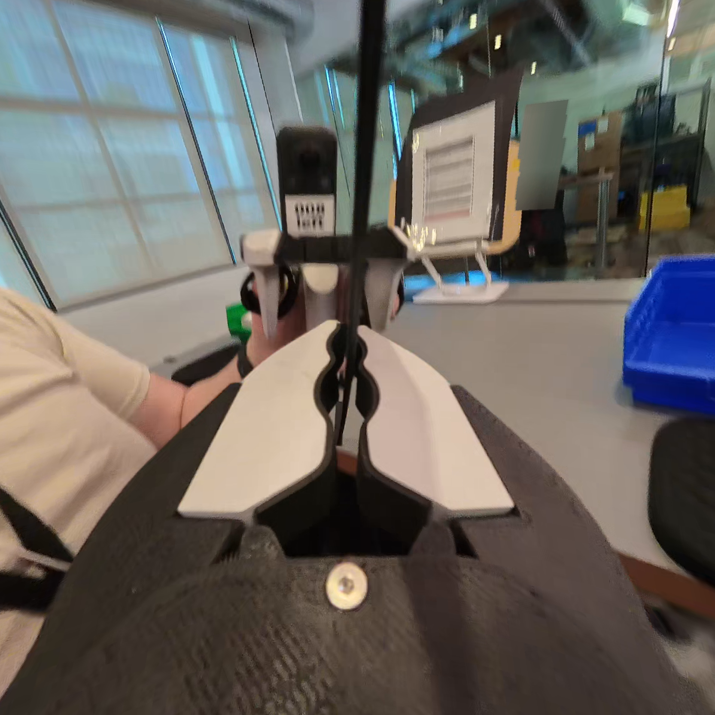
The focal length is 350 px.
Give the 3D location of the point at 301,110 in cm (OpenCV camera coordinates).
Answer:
(-59.8, -265.7, 359.0)

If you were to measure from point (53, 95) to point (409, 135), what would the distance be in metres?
2.953

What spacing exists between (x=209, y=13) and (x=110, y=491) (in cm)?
427.4

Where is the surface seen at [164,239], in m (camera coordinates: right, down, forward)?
(-1.681, -1.040, 2.948)

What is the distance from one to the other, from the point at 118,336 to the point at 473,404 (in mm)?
3229

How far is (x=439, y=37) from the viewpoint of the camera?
3773mm

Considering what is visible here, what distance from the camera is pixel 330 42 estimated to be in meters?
3.018

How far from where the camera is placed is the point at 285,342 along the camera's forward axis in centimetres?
27.6

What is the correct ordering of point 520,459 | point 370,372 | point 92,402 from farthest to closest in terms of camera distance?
point 92,402, point 370,372, point 520,459

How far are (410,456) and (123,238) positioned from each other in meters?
3.386

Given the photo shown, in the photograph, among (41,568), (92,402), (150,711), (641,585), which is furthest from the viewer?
(92,402)

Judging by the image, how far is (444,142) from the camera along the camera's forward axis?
0.813 metres

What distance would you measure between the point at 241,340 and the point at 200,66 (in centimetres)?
355.5

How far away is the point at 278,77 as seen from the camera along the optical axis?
10.901 feet

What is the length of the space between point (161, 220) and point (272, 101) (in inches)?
69.99

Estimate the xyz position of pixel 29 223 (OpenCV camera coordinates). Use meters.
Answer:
(-2.226, -0.914, 2.276)

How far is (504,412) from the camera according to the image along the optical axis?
0.423 metres

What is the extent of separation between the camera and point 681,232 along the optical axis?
4.190 m

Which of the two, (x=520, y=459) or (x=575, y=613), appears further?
(x=520, y=459)

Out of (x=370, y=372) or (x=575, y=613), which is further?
(x=370, y=372)

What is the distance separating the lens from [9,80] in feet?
7.001

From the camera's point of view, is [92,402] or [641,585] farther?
[92,402]

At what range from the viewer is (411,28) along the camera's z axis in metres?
3.364
